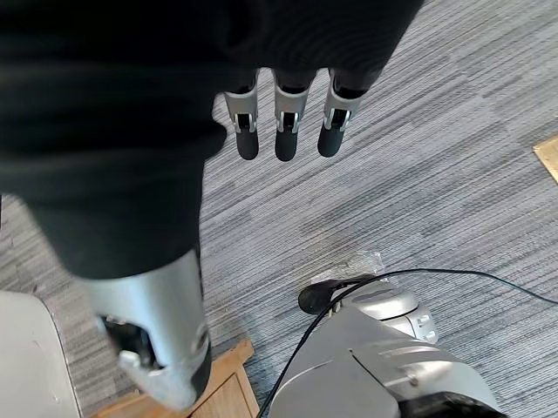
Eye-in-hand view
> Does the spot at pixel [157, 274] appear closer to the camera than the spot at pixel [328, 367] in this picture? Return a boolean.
True
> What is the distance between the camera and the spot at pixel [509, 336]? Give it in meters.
0.543
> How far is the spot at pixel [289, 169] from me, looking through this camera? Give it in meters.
0.680
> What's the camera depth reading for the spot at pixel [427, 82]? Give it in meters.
0.627
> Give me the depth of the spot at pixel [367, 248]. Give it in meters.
0.617
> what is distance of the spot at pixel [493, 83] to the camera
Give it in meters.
0.595
